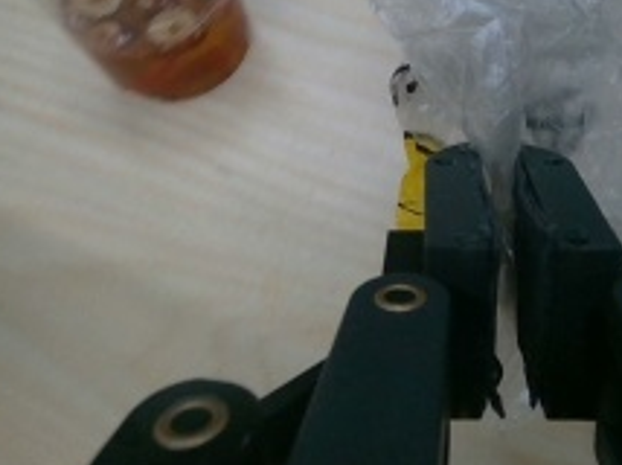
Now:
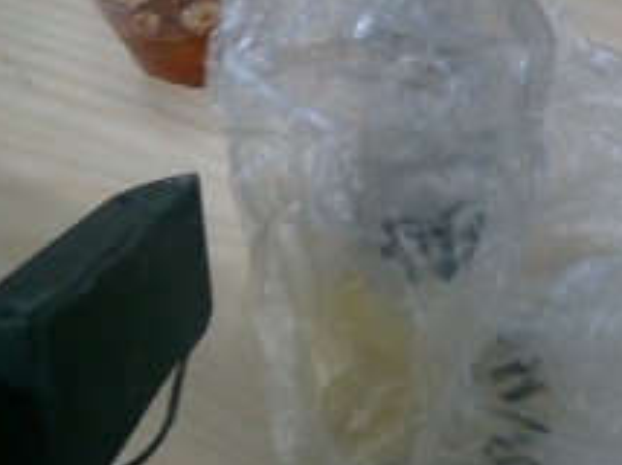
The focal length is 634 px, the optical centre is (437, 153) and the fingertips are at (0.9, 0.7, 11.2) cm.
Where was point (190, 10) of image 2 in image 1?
[157, 22]
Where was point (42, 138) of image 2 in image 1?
[6, 159]
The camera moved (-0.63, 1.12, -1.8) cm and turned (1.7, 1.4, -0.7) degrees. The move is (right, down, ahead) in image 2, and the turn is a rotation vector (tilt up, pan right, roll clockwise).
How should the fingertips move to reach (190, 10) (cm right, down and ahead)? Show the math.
In image 1: (157, 22)
Lens distortion: small
Corrected for the turn = (157, 22) rotated by (-1.7, -1.4, 0.7) degrees = (141, 37)
Parallax in x = 141 - 190 = -49 px
Pixels from centre = 141 - 437 = -296 px
Depth = (focal length · move right - pixels from centre · move ahead) / parallax = (634 · (-0.63) - (-296) · (-1.8)) / (-49) = (-399.42 - 532.8) / (-49) = -932.22 / (-49) = 19.0 cm
Right of the camera = (x - centre x) · depth / focal length = (190 - 437) · 19.0 / 634 = -7.4 cm
Down from the camera = (y - centre y) · depth / focal length = (10 - 153) · 19.0 / 634 = -4.3 cm
Offset = (right, down, depth) - fingertips = (-7.4, -4.3, 19.0) - (0.9, 0.7, 11.2) = (-8.3, -5.0, 7.8) cm
Between the fingers? no
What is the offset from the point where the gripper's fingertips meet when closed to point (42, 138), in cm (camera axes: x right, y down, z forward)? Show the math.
In image 1: (6, 159)
Lens distortion: small
Corrected for the turn = (6, 159) rotated by (-1.7, -1.4, 0.7) degrees = (-17, 173)
Parallax in x = -17 - 42 = -59 px
Pixels from centre = -17 - 437 = -454 px
Depth = (focal length · move right - pixels from centre · move ahead) / parallax = (634 · (-0.63) - (-454) · (-1.8)) / (-59) = (-399.42 - 817.2) / (-59) = -1216.62 / (-59) = 20.6 cm
Right of the camera = (x - centre x) · depth / focal length = (42 - 437) · 20.6 / 634 = -12.8 cm
Down from the camera = (y - centre y) · depth / focal length = (138 - 153) · 20.6 / 634 = -0.5 cm
Offset = (right, down, depth) - fingertips = (-12.8, -0.5, 20.6) - (0.9, 0.7, 11.2) = (-13.7, -1.2, 9.4) cm
Between the fingers? no
